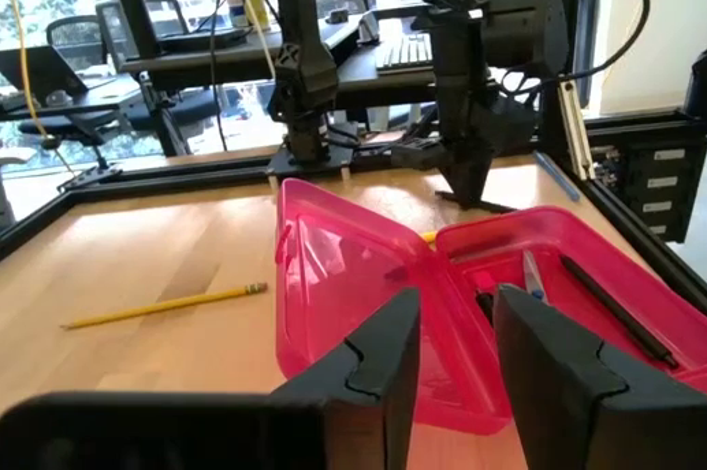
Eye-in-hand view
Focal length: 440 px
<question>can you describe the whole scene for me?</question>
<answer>an open pink plastic case sits on a light wooden table with a few items inside, including a long dark pen-like stick, and a pencil lies on the table to its left. dark gripper fingers stick up from the bottom edge, and black robot arm hardware stands at the back of the table. behind that there are desks, a keyboard, chairs and bright windows.</answer>
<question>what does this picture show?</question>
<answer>a robot gripper is reaching toward an open case on a wooden tabletop, with office desks and chairs in the background.</answer>
<question>If the hand keeps moving straight where it points, how far until the fingertips are level with the dark pen at (618, 313) (centimeters)? A rough figure will do. Don't use digits.</question>
<answer>twenty centimetres</answer>
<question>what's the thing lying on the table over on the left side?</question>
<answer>a yellow pencil</answer>
<question>Lining up with the dark pen at (618, 313) — what's the left/right and up/down move for the gripper (centimeters)? A rough figure will do. Don't use digits.</question>
<answer>fifteen centimetres to the right / twelve centimetres down</answer>
